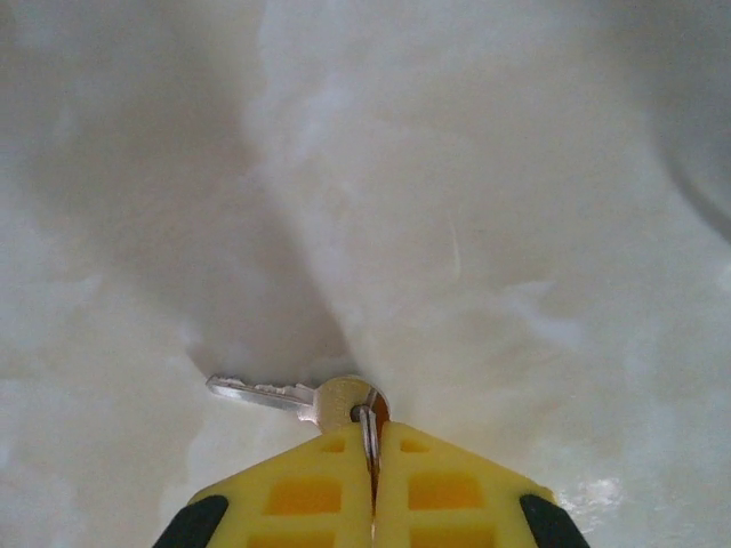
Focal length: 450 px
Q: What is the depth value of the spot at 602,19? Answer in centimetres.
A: It's roughly 8.0cm from the lens.
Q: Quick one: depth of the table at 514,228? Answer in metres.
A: Depth: 0.087m.
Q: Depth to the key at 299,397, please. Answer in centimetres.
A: Depth: 9.7cm.
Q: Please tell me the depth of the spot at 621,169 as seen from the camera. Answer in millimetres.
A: It's 83mm away.
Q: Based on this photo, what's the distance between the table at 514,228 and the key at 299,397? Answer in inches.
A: ~2.2in
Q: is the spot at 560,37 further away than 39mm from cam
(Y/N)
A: Y.
